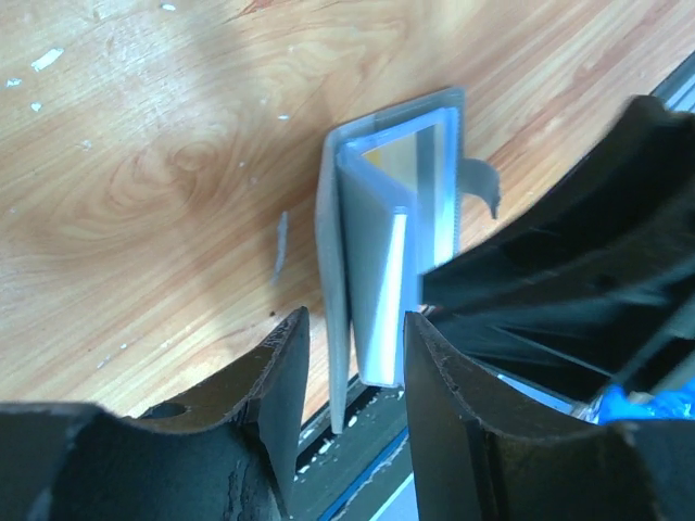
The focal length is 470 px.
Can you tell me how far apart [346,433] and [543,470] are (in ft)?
0.896

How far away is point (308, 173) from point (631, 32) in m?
0.299

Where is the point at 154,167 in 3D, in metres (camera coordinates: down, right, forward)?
(-0.031, -0.065, 0.161)

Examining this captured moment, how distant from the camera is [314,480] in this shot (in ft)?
0.979

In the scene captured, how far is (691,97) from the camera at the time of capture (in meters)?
0.485

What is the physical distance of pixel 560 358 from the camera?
18.6cm

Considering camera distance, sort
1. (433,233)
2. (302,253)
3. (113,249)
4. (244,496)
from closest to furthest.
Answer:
(244,496)
(113,249)
(302,253)
(433,233)

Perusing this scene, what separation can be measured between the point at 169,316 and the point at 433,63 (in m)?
0.166

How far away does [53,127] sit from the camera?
13.8 centimetres

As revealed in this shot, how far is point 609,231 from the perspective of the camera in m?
0.178

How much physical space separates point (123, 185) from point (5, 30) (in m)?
0.050

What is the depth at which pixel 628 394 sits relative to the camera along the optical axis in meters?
0.178

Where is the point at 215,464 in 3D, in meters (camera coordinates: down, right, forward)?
(0.021, -0.014, 0.049)

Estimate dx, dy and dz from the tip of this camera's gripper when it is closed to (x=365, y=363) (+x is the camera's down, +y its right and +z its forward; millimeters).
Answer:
(23, 5, 43)

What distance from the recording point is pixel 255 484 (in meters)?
0.068

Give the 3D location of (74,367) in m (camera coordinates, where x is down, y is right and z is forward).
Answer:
(0.038, -0.098, 0.169)

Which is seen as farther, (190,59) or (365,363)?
(365,363)

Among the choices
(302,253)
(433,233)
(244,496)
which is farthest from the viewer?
(433,233)

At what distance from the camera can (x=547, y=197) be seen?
18.5 cm

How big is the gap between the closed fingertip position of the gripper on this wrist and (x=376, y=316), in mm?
32

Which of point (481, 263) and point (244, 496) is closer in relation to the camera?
point (244, 496)

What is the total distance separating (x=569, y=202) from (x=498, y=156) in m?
0.124

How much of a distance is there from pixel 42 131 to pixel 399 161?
0.142 m

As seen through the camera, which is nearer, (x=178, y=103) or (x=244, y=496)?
(x=244, y=496)

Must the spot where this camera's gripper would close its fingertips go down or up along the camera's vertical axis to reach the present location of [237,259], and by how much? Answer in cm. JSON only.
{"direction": "up", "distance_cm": 1.9}

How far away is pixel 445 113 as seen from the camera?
0.229 m

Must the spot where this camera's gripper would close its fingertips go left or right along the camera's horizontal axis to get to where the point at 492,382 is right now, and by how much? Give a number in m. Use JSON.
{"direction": "right", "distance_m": 0.025}
